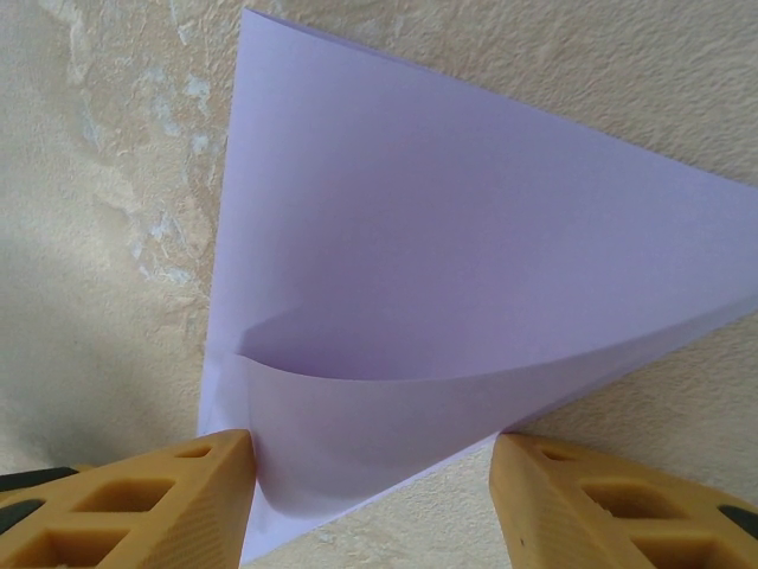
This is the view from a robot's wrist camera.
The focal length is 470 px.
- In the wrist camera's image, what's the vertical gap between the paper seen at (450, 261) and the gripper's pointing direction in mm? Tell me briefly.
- 40 mm up in the tool frame.
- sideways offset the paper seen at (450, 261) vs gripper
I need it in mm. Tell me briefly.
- 12 mm right or so.
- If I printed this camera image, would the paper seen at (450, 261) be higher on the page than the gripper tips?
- Yes.
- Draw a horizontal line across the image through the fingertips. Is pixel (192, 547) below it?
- Yes.
